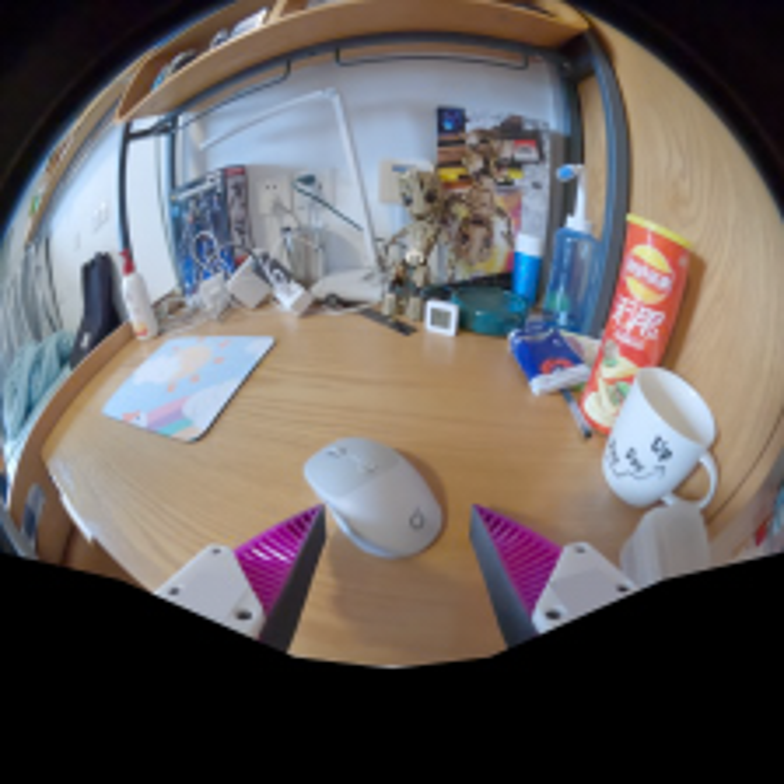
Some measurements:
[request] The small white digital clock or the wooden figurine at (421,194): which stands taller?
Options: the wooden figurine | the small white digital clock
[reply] the wooden figurine
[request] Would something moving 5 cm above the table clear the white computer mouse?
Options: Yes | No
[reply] Yes
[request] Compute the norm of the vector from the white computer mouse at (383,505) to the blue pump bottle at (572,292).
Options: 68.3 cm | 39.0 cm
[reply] 39.0 cm
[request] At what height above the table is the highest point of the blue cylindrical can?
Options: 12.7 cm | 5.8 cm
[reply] 12.7 cm
